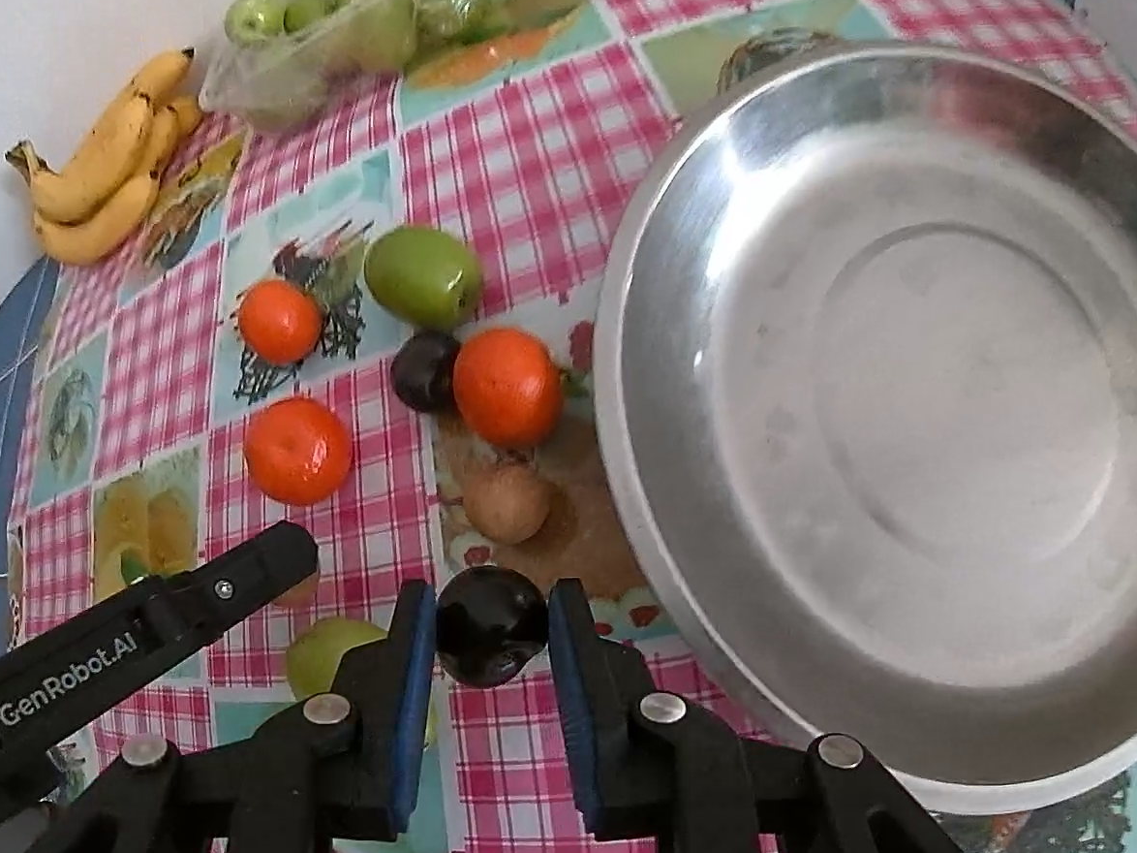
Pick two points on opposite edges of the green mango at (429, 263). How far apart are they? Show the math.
True span ≈ 3.5 cm
Edges: (403, 319), (444, 232)
Span in pixels = √((444 − 403)² + (319 − 232)²) = 96 px
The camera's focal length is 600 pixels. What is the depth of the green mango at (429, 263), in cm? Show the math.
Distance = focal length × true span / span in pixels = 600 × 3.5 / 96 = 21.9 cm
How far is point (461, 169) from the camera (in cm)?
24.7
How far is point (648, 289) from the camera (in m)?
0.17
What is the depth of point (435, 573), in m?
0.20
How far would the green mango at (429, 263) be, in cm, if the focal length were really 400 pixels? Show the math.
Distance = focal length × true span / span in pixels = 400 × 3.5 / 96 = 14.6 cm
